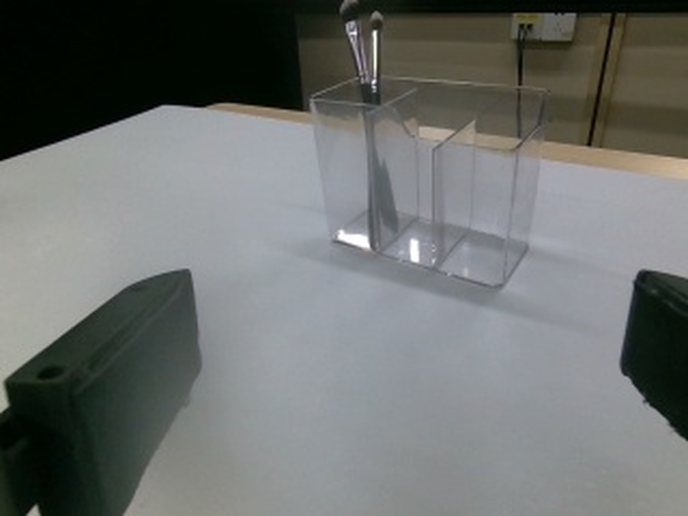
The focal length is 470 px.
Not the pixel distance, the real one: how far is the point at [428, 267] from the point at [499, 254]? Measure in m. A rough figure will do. approx. 0.05 metres
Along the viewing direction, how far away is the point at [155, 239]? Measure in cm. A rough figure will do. approx. 36 centimetres
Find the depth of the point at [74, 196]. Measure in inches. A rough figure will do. approx. 18 inches
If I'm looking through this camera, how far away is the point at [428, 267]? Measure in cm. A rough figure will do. approx. 29 centimetres
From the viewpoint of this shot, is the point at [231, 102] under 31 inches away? nope
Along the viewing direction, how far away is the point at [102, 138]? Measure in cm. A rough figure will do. approx. 59 centimetres
